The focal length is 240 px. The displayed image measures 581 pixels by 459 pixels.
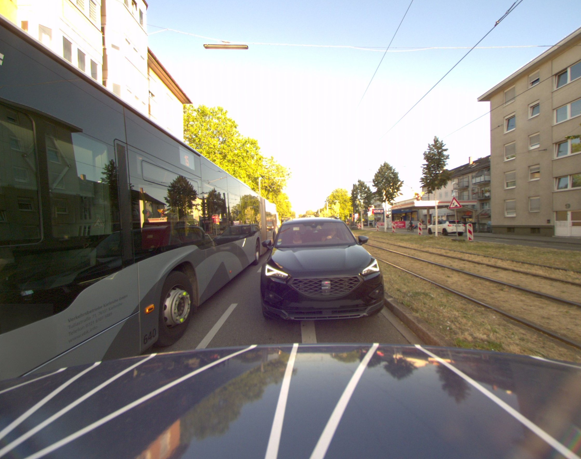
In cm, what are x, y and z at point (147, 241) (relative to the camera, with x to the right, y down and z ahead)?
(-182, 16, 309)

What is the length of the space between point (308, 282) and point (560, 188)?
2677cm

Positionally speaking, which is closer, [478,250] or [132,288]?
[132,288]

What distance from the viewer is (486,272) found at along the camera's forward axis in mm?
7072

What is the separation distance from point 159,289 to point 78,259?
3.36 feet

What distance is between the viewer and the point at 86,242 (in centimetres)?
196

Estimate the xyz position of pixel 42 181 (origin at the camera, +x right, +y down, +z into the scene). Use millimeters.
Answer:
(-1674, -327, 1638)

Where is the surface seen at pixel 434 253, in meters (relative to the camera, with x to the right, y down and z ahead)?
(6.89, 1.16, 11.11)

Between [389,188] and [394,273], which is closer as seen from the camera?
[394,273]

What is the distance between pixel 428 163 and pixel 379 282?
17.4 meters

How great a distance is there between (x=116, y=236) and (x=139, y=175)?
0.81 metres

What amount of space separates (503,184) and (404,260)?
21.9m

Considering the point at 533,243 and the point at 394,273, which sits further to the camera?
the point at 533,243

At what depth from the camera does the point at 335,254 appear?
408cm

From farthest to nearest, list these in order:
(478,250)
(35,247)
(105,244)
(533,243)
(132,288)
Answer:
(533,243)
(478,250)
(132,288)
(105,244)
(35,247)

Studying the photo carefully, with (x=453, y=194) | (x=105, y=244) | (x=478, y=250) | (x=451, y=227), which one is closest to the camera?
(x=105, y=244)

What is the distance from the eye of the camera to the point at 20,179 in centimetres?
150

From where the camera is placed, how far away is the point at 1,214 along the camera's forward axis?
142 centimetres

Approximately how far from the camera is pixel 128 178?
235 cm

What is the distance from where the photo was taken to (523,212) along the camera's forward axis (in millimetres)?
20793

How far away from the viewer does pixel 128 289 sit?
7.67 feet

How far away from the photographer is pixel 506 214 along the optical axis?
22.6m

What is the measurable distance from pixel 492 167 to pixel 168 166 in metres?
31.2
